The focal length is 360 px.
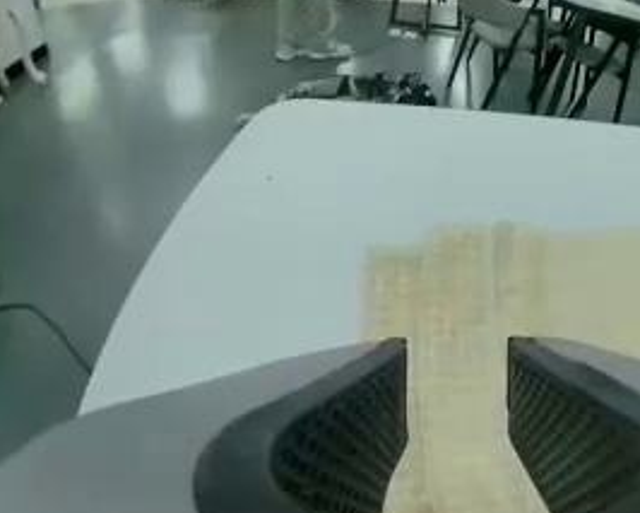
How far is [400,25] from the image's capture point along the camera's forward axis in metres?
2.66

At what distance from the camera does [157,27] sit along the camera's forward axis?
9.841ft

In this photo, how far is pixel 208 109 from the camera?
1887mm

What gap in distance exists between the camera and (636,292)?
0.573 feet

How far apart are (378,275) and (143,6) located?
4903 millimetres

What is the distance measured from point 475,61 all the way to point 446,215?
8.402 ft

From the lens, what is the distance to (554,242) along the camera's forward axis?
20.9 cm

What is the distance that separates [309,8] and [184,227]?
228.8 cm

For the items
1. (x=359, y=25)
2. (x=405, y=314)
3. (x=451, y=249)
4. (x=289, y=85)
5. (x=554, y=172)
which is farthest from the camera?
(x=359, y=25)

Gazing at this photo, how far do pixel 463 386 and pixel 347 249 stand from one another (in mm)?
103

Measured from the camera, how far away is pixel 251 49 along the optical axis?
2443 millimetres

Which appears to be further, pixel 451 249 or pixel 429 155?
pixel 429 155

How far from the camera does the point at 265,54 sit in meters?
2.37

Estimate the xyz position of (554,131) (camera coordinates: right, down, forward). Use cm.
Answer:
(22.9, -12.0, 29.5)

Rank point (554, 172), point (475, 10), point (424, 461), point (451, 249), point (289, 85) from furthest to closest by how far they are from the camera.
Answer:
point (289, 85), point (475, 10), point (554, 172), point (451, 249), point (424, 461)

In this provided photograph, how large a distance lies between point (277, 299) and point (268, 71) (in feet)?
7.49

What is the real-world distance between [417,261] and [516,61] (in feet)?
9.14

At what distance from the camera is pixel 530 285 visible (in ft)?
0.63

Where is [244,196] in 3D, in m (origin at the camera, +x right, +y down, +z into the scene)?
(-0.053, -0.040, 0.261)

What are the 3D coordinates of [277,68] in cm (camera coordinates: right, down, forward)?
(-32.2, -115.5, 218.3)

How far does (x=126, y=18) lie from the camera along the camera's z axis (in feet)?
11.08

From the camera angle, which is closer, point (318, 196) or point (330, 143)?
point (318, 196)

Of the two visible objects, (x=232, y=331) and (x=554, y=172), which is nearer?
(x=232, y=331)
